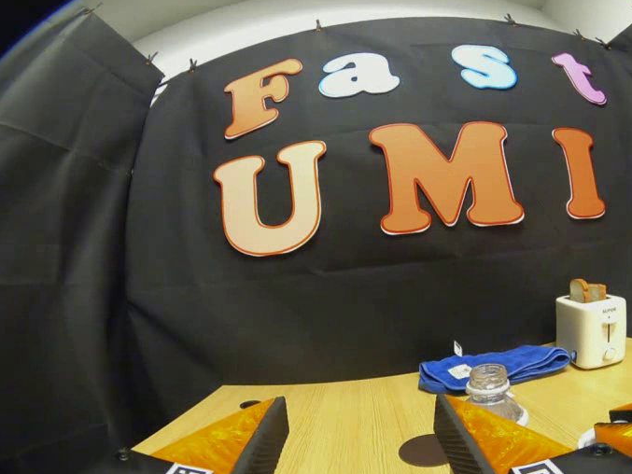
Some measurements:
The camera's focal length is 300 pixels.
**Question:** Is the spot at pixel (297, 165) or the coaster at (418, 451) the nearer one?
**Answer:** The coaster at (418, 451) is in front.

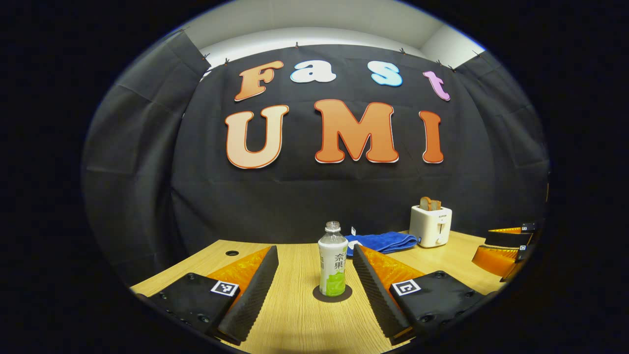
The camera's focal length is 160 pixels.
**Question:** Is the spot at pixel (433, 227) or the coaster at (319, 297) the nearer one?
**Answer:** The coaster at (319, 297) is in front.

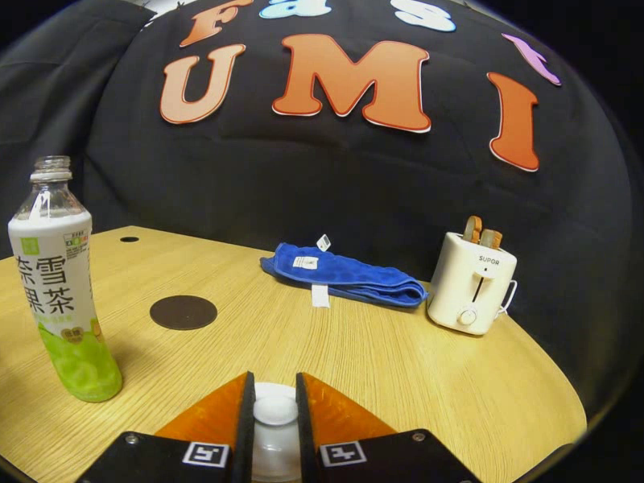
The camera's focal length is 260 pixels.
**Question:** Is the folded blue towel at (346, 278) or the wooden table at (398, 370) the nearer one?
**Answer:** The wooden table is in front.

